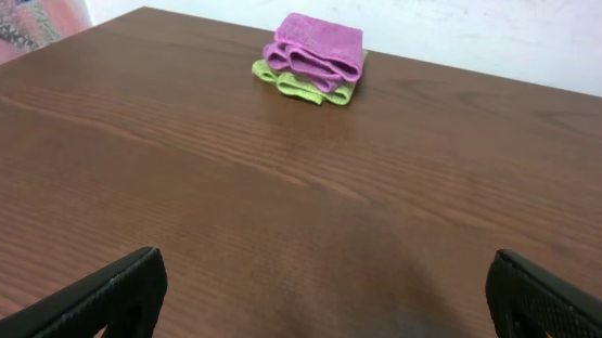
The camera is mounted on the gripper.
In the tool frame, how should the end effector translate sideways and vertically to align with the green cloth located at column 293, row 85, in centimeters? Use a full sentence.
To line the gripper up with the green cloth located at column 293, row 85 in its own frame, it should move 3.9 centimetres to the left and 5.8 centimetres down.
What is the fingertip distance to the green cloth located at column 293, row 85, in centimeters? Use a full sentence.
The distance separating the green cloth located at column 293, row 85 from the fingertips is 37.0 centimetres.
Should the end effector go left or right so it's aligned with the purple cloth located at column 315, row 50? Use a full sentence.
In this image, the purple cloth located at column 315, row 50 sits on the gripper's left.
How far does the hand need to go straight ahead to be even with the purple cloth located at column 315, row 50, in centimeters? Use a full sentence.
In the pointing direction, the distance still to close between the jaws and the purple cloth located at column 315, row 50 is 36.7 centimetres.
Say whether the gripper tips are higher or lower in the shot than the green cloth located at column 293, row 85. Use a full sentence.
In the shot, the gripper tips appear lower than the green cloth located at column 293, row 85.
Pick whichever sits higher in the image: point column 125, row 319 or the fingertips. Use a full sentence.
The fingertips are higher in the image.
